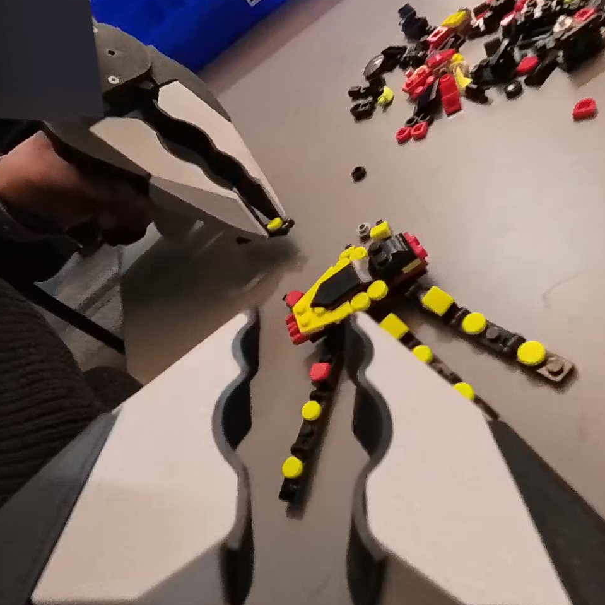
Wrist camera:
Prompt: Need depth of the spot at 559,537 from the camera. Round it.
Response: 7 centimeters.

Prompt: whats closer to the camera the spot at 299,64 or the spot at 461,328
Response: The spot at 461,328.

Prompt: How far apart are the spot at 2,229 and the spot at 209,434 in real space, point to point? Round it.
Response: 32 centimeters.

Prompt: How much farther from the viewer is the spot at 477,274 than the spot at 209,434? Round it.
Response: 12 centimeters.

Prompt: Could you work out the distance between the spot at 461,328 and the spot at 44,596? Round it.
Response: 16 centimeters.

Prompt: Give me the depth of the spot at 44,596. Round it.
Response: 6 centimeters.

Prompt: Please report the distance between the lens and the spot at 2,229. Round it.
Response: 34 centimeters.

